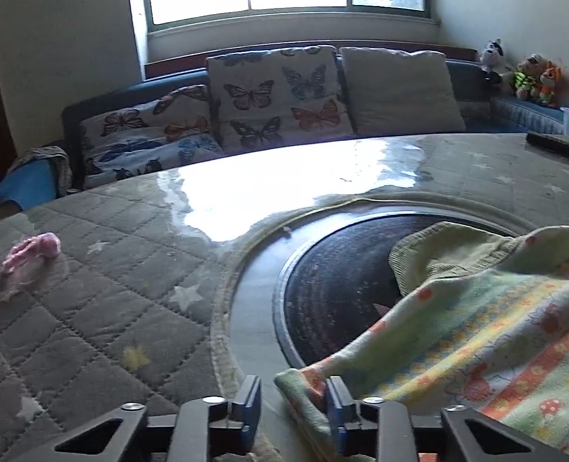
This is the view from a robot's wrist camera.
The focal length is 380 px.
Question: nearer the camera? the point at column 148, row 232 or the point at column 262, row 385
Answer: the point at column 262, row 385

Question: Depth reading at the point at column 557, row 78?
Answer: 150.4cm

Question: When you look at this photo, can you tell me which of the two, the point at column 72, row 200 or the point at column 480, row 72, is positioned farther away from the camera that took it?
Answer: the point at column 480, row 72

